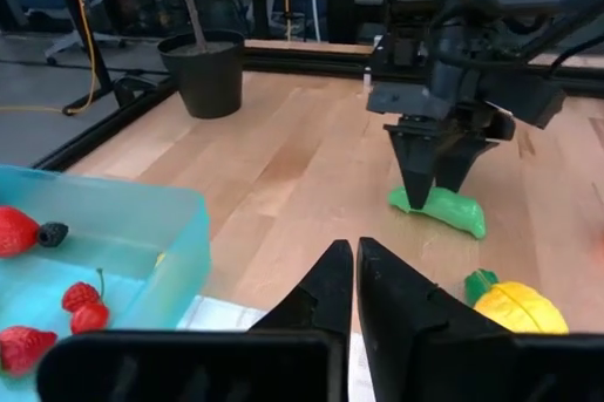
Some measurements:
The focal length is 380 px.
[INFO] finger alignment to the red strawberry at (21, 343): left: 197 millimeters and down: 118 millimeters
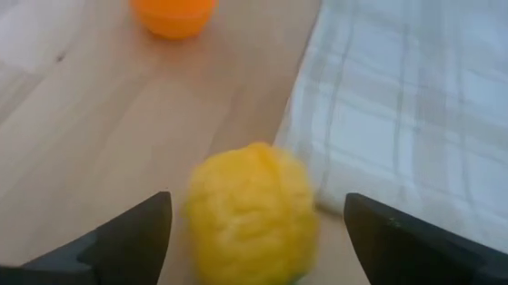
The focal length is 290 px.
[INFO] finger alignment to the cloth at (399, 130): right: 91 millimeters and up: 13 millimeters
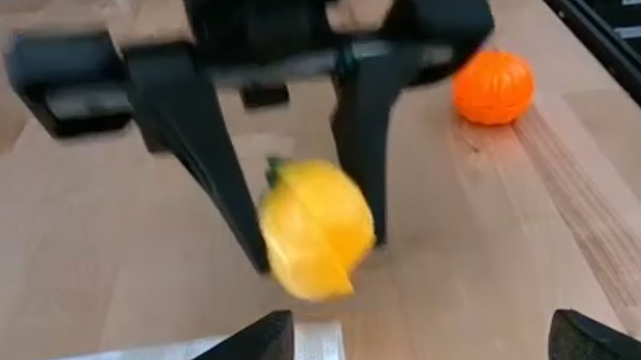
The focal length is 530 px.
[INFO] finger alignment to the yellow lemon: left: 28 millimeters and up: 1 millimeter
